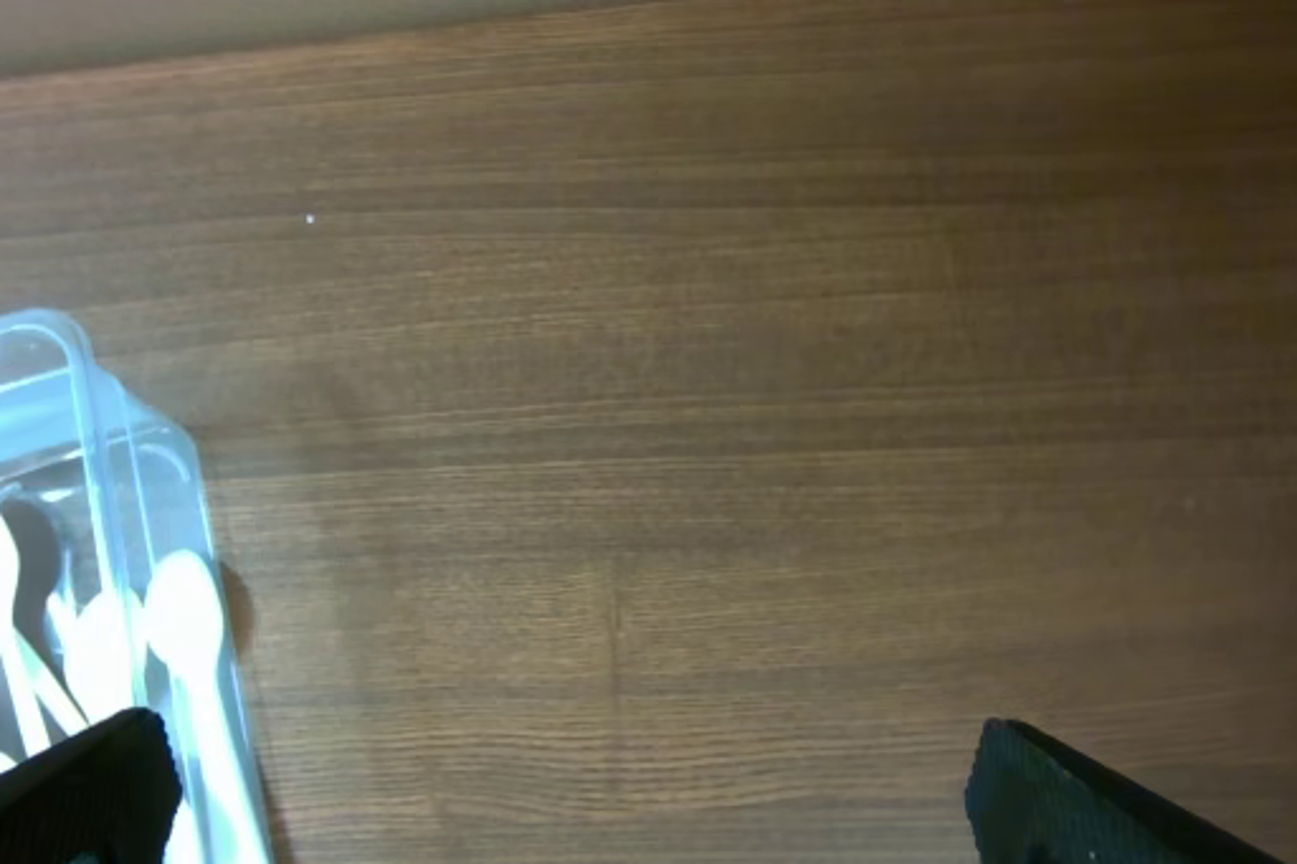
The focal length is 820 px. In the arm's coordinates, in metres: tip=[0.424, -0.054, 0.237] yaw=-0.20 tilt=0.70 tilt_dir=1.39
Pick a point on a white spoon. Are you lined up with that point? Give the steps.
White spoon: pixel (181, 599)
Going straight down, the gripper lands at: (584, 704)
Offset right in the image ≈ -0.168 m
Offset up in the image ≈ 0.040 m
Image right, in the arm's axes = (cos(yaw), sin(yaw)) = (cos(-0.20), sin(-0.20)) = (0.980, -0.199)
Image up, in the arm's axes = (-sin(yaw), cos(yaw)) = (0.199, 0.980)
Move = offset right · image right + offset up · image up = -0.168 · (0.980, -0.199) + 0.040 · (0.199, 0.980) = (-0.157, 0.073) m
Target = tip + move = (0.424, -0.054) + (-0.157, 0.073) = (0.267, 0.019) m
Length of the move = √((-0.157)² + 0.073²) = 0.173 m
Lined up (within 0.02 m)? 0.173 ≥ 0.02, so no
